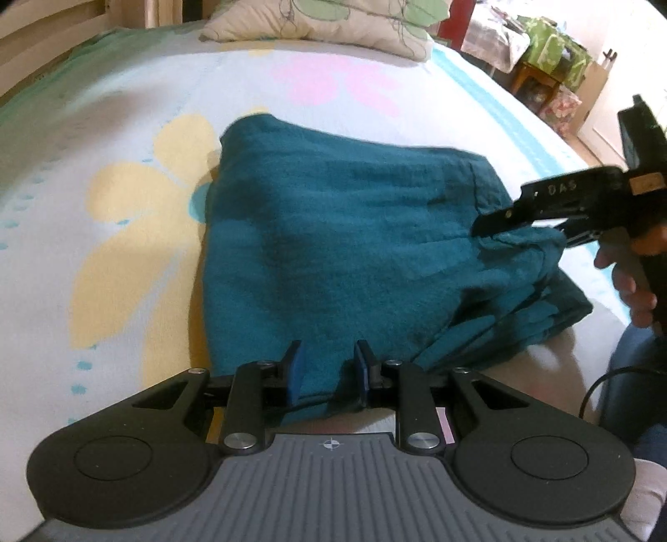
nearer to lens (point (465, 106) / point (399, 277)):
point (399, 277)
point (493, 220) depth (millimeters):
211
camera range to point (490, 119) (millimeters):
486
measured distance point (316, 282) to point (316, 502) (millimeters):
121
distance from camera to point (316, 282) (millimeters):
160
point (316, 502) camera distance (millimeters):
45
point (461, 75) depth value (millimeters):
673
